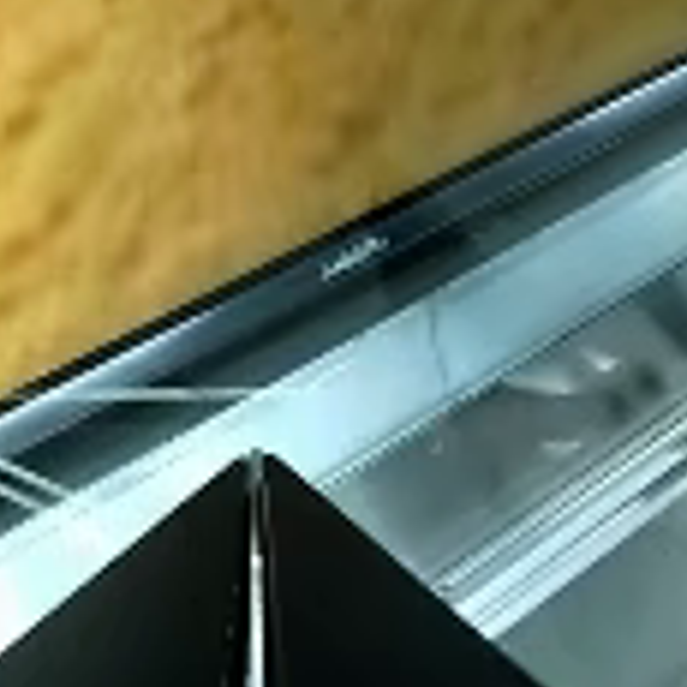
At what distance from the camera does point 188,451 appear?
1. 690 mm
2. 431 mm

2

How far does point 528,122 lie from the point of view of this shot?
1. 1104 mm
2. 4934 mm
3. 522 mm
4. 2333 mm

3

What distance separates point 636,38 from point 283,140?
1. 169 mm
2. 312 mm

1

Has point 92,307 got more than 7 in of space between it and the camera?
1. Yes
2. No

1

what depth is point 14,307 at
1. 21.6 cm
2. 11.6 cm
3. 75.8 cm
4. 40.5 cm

4

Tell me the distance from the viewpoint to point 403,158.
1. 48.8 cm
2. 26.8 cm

1

